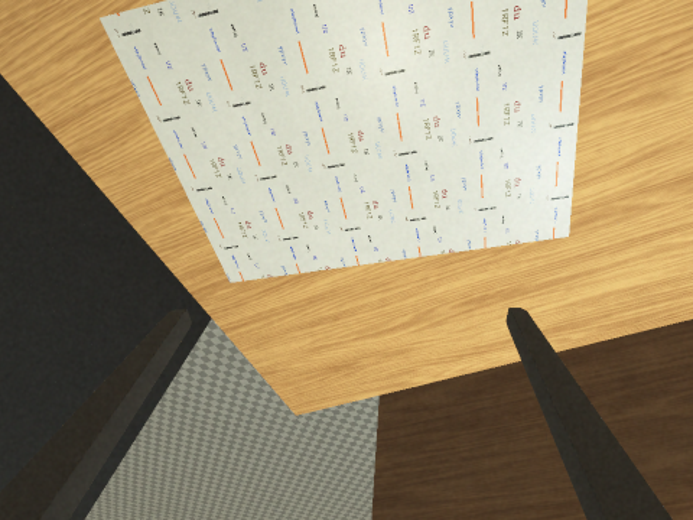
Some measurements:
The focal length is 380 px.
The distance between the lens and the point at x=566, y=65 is 23.1cm.
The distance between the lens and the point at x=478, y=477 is 53.8cm.
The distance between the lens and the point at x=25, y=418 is 49.2cm.
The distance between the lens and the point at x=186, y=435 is 216.4cm.
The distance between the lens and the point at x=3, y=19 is 26.5cm.
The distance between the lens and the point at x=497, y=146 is 26.3cm.
